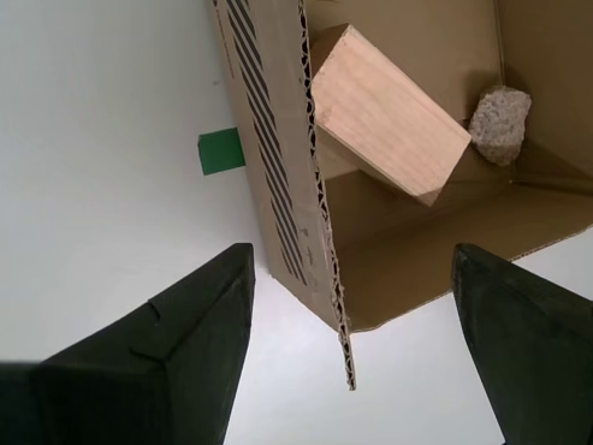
Drag the rock horizontally toward the nearest side edge of the frame. Which of its sides is at the back, right or left?
Answer: left
Which side of the rock, right or left from the camera's view, can a gripper come in from sideways with no risk of bumping the wooden block at (x=403, y=140)?
Answer: right
